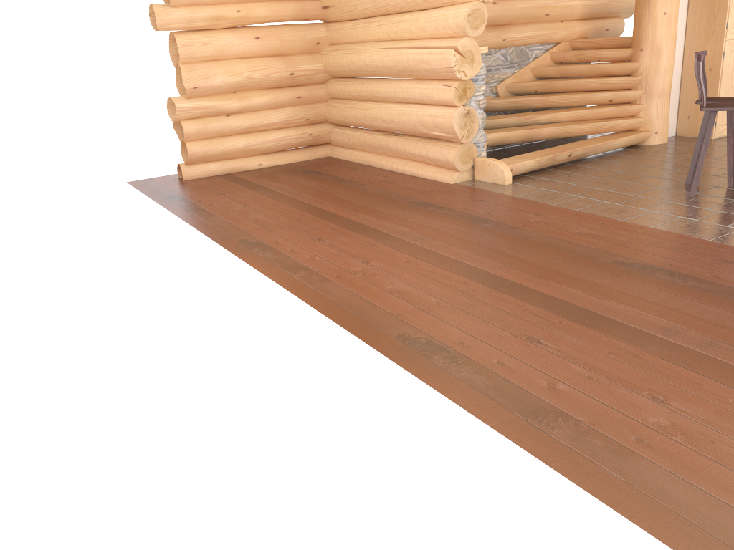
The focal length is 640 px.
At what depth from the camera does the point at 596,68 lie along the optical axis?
8.98 metres

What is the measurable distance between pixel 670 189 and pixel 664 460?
15.5ft

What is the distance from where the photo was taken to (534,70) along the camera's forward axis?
9349 mm

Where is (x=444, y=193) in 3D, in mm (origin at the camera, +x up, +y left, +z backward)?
(923, -875, -7150)

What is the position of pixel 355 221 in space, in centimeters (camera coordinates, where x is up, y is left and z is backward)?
(53, 11, -629)

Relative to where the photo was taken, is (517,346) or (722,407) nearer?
(722,407)

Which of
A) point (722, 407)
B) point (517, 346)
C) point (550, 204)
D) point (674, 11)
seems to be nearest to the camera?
point (722, 407)

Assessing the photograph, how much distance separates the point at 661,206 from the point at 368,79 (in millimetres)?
4450

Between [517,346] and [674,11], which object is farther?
[674,11]

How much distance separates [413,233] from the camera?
5.77 m

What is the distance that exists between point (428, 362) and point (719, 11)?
7800mm

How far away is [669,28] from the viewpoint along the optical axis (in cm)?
849

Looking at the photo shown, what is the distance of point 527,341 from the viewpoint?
3.62m

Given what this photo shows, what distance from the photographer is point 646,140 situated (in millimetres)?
8943

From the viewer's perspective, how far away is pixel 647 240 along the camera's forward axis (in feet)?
16.8

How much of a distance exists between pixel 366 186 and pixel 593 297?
4.10 m

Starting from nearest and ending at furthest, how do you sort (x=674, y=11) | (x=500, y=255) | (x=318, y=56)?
(x=500, y=255), (x=674, y=11), (x=318, y=56)

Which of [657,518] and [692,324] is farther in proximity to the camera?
[692,324]

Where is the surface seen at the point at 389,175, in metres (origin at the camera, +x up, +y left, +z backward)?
(1.31, -0.30, -8.31)

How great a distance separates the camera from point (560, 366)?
3337 millimetres

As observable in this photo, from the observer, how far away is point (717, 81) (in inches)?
345

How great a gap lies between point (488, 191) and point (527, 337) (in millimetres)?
3652

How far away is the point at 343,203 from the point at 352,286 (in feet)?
8.47
